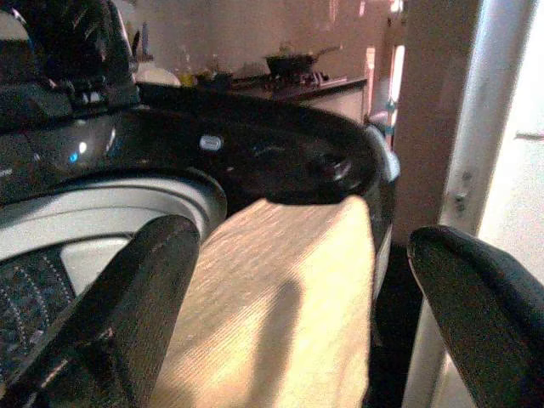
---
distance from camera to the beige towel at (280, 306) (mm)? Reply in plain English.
In camera coordinates, the beige towel at (280, 306) has a depth of 170 mm.

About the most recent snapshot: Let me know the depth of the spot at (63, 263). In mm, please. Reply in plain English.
The camera's distance to the spot at (63, 263) comes out to 506 mm.

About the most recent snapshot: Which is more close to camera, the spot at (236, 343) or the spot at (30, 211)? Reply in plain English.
From the camera's viewpoint, the closer of the spot at (236, 343) and the spot at (30, 211) is the spot at (236, 343).

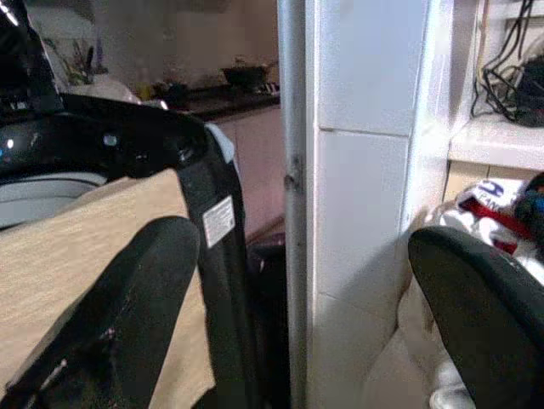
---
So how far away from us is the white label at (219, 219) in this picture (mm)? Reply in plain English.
The range from the camera to the white label at (219, 219) is 418 mm.

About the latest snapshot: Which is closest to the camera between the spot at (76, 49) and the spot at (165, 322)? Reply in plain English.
Of the spot at (76, 49) and the spot at (165, 322), the lower depth value goes to the spot at (165, 322).

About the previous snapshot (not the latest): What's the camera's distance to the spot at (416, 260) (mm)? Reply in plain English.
The camera's distance to the spot at (416, 260) comes out to 101 mm.

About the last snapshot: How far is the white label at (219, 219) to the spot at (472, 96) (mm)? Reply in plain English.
The spot at (472, 96) lies at a distance from the white label at (219, 219) of about 565 mm.

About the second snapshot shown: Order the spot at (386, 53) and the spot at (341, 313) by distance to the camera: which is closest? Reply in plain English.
Between the spot at (386, 53) and the spot at (341, 313), the one that comes first in depth is the spot at (386, 53).

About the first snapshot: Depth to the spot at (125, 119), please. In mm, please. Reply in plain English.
The estimated depth of the spot at (125, 119) from the camera is 479 mm.

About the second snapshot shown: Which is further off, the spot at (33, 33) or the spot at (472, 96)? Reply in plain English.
Between the spot at (33, 33) and the spot at (472, 96), the object deeper in the scene is the spot at (472, 96).

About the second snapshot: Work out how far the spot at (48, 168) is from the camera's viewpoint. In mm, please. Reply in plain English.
The distance between the lens and the spot at (48, 168) is 567 mm.

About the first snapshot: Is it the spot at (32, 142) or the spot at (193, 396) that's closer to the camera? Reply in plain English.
Of the spot at (32, 142) and the spot at (193, 396), nearest the camera position is the spot at (193, 396).

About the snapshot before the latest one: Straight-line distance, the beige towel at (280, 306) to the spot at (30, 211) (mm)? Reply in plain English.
The distance of the beige towel at (280, 306) from the spot at (30, 211) is about 421 mm.

